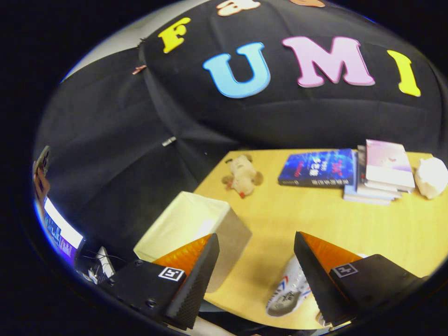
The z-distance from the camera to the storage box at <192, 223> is 0.487 metres.
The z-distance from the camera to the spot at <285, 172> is 0.520 metres.
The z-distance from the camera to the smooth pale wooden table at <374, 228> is 0.214 metres.
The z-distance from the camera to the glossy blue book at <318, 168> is 0.440 metres.
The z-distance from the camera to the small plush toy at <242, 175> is 0.589 metres.
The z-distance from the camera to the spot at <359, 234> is 0.232 metres.
